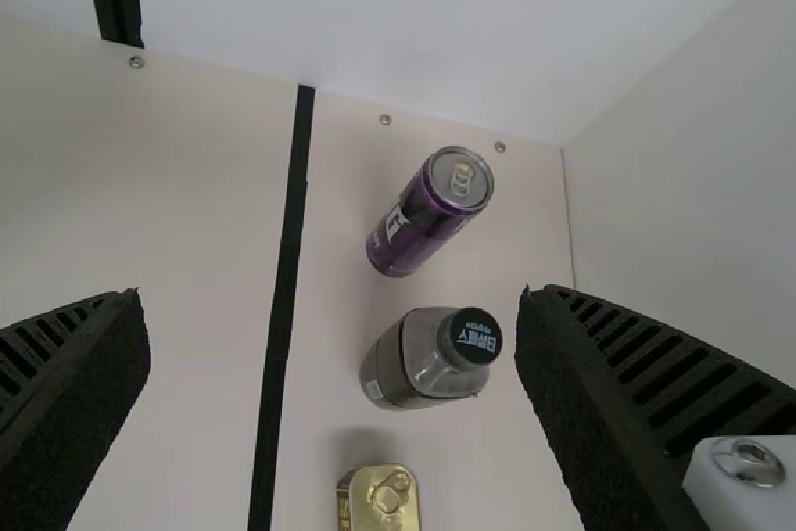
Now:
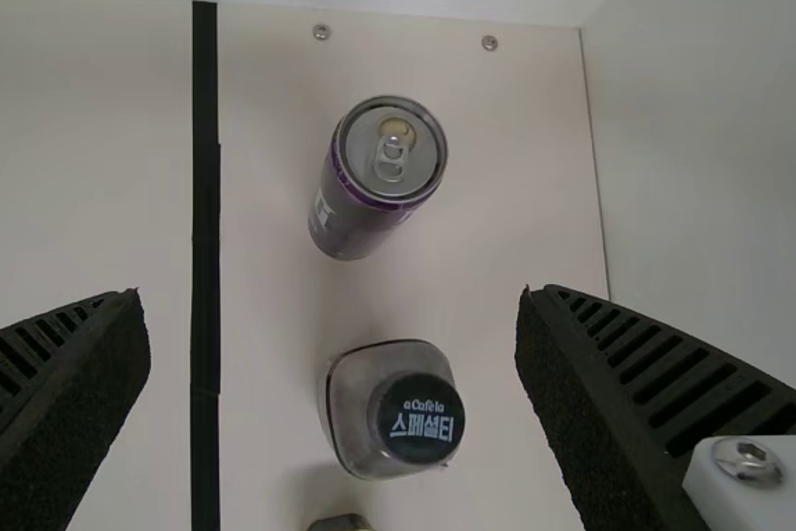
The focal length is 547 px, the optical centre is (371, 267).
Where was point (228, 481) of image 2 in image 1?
[286, 430]
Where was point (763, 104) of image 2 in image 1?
[685, 194]
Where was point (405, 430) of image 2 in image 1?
[466, 340]
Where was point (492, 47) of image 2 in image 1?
[502, 150]
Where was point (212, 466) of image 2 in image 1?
[276, 415]
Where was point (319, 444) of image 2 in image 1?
[359, 412]
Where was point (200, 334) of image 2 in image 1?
[278, 313]
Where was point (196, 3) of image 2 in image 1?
[301, 86]
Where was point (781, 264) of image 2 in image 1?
[699, 294]
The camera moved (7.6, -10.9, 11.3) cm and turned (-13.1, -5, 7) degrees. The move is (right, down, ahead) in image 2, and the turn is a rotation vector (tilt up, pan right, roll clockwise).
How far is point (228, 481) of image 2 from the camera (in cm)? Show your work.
In image 1: (286, 430)
Lens distortion: small
Without the rotation = (286, 430) rotated by (13.1, 5, -7) degrees = (349, 306)
Disparity in y = 306 - 481 = -175 px
Pixels from centre = 306 - 267 = 39 px
Depth = (focal length * move down - pixels from centre * move ahead) / disparity = (547 * (-10.9) - 39 * 11.3) / (-175) = (-5962.3 - 440.7) / (-175) = -6403 / (-175) = 36.6 cm
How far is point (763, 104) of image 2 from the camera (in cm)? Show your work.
In image 1: (685, 194)
Lens distortion: small
Without the rotation = (685, 194) rotated by (13.1, 5, -7) degrees = (756, 5)
Disparity in y = 5 - 104 = -99 px
Pixels from centre = 5 - 267 = -262 px
Depth = (focal length * move down - pixels from centre * move ahead) / disparity = (547 * (-10.9) - (-262) * 11.3) / (-99) = (-5962.3 - (-2960.6)) / (-99) = -3001.7 / (-99) = 30.3 cm
